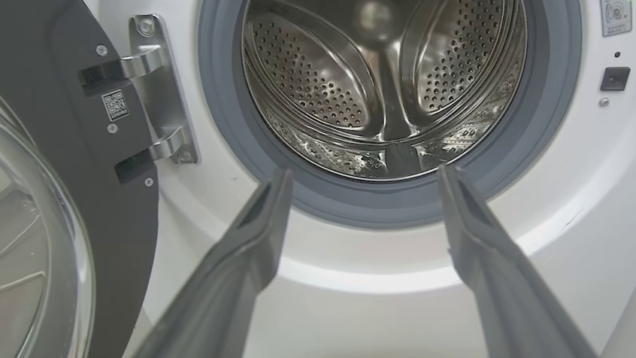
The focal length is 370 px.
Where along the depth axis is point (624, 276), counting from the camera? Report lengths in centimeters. About 40.4 centimeters
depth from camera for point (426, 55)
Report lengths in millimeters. About 671 millimeters
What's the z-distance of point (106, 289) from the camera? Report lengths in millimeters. About 317 millimeters
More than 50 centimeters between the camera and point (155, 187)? No
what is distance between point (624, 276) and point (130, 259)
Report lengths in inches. About 20.9 inches
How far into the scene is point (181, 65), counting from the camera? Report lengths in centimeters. About 34.6 centimeters
